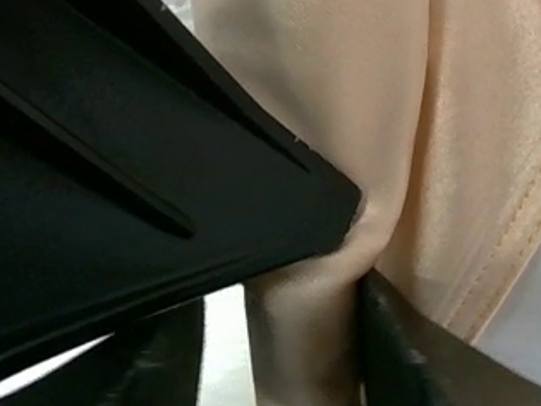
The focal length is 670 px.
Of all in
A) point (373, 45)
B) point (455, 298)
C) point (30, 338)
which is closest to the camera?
point (30, 338)

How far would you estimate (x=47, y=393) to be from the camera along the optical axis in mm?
86

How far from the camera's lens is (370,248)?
0.128m

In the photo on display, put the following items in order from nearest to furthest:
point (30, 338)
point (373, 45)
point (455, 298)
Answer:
point (30, 338), point (373, 45), point (455, 298)

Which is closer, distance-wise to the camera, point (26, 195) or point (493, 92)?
point (26, 195)

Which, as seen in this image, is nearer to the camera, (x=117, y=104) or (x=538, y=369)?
(x=117, y=104)

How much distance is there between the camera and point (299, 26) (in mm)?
117

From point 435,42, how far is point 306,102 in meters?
0.026

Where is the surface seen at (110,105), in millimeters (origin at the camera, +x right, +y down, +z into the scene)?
(-24, -14, 100)

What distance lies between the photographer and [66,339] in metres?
0.096

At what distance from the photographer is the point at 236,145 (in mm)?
112

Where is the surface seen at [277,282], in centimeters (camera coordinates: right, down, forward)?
(0.1, 1.5, 12.7)

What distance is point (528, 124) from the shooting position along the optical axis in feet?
0.391

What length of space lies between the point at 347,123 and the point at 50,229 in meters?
0.054

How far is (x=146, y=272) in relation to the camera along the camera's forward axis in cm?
10.4

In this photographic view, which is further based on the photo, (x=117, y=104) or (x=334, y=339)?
(x=334, y=339)

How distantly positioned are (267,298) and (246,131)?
0.035 meters

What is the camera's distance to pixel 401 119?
0.122 meters

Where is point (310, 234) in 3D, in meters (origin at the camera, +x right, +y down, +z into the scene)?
(0.007, 0.006, 0.119)

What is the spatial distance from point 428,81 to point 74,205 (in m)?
0.067

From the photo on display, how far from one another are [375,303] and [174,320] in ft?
0.125

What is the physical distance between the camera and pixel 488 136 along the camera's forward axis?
0.124 meters
